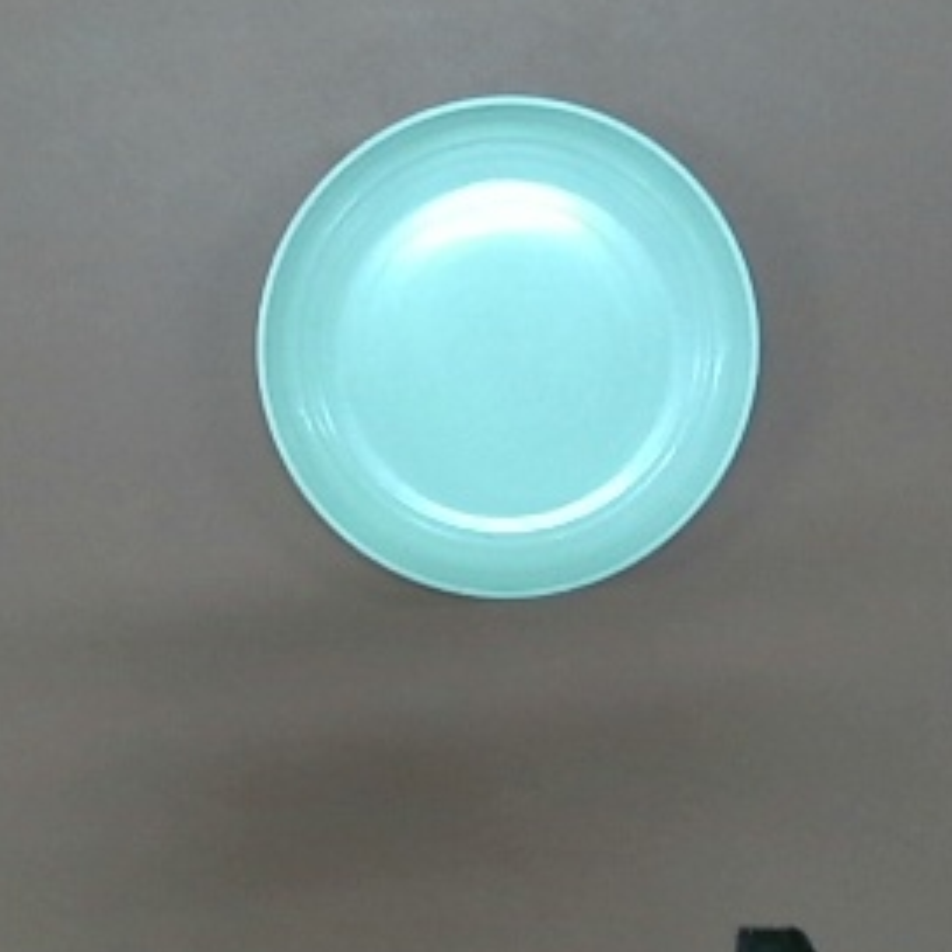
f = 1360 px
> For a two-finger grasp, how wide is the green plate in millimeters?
197
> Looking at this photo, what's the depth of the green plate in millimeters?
553
